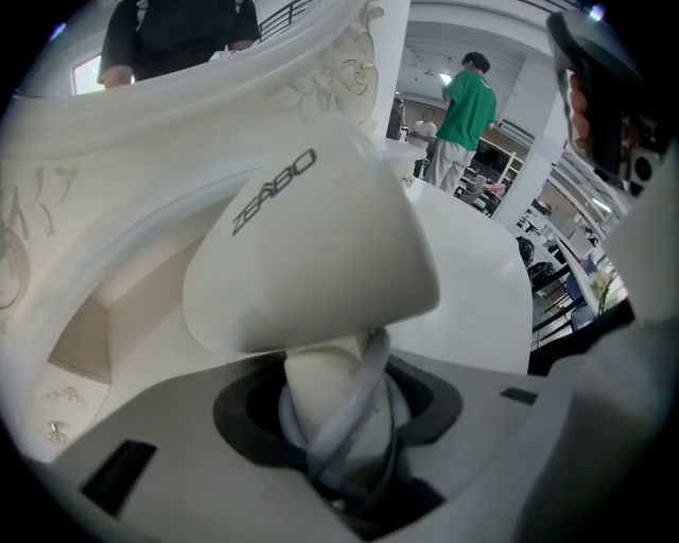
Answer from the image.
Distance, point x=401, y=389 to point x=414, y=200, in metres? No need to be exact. 0.33
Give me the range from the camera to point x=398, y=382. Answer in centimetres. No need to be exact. 7
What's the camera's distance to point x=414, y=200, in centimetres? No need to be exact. 30
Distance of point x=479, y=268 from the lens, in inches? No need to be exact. 8
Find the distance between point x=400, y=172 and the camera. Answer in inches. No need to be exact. 10
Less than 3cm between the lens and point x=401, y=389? no
